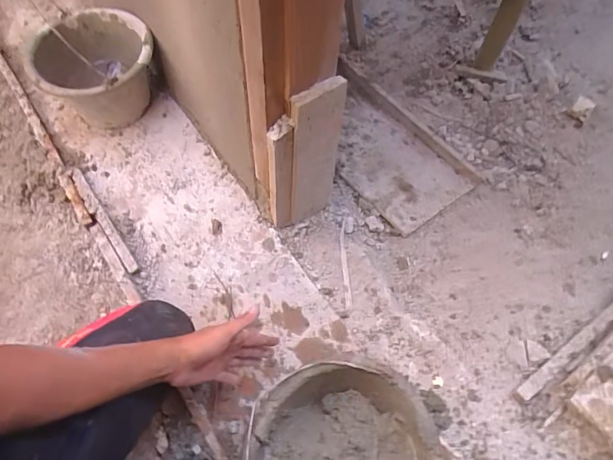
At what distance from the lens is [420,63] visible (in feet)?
4.387

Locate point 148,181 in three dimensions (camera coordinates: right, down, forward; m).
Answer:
(-0.338, -0.103, 0.916)

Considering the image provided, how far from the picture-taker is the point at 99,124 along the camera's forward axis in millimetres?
959

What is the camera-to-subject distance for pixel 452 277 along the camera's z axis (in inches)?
36.72

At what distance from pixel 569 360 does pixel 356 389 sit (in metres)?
0.406

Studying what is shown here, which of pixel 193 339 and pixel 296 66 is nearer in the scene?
pixel 193 339

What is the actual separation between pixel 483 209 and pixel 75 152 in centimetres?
96.4

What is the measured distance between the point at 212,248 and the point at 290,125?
32.0cm

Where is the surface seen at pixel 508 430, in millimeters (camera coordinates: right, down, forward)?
(334, 333, 743)

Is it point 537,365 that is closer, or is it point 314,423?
point 314,423

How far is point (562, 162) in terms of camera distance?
3.803 feet

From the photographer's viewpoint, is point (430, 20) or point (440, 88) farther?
point (430, 20)

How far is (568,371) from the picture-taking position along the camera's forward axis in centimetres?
76.7

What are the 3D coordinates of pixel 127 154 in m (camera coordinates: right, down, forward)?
(-0.392, -0.165, 0.936)

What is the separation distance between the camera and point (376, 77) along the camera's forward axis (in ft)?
4.377

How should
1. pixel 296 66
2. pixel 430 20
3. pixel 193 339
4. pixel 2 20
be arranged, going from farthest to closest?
pixel 430 20 → pixel 2 20 → pixel 296 66 → pixel 193 339

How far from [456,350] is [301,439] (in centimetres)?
36.2

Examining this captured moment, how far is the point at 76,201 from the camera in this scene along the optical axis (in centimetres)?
85.2

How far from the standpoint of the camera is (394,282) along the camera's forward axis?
898 millimetres

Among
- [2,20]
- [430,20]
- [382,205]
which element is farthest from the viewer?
[430,20]

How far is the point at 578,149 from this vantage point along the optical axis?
118.9 cm

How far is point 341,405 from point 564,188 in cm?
84.8
